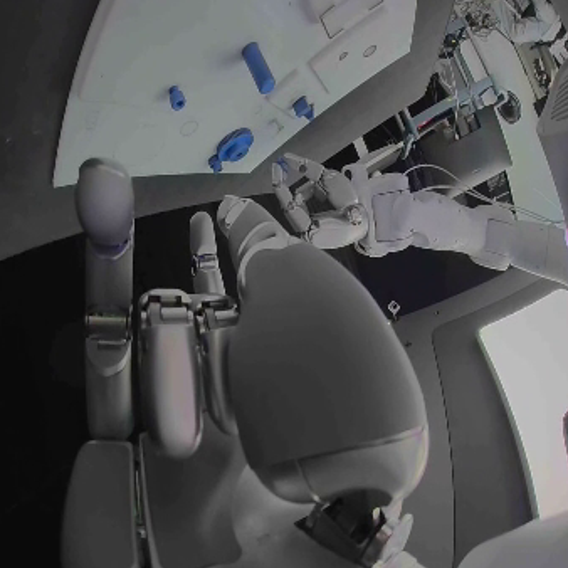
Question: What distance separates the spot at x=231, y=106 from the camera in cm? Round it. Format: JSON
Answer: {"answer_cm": 23}

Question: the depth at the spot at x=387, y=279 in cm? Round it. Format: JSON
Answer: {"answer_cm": 273}

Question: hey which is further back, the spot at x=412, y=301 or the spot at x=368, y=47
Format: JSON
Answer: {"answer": "spot at x=412, y=301"}

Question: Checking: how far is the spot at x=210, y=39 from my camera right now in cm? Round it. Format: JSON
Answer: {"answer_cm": 13}

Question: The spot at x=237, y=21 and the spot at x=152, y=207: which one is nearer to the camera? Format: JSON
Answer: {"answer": "spot at x=237, y=21"}

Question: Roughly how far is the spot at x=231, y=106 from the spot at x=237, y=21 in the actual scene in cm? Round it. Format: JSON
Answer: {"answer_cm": 11}

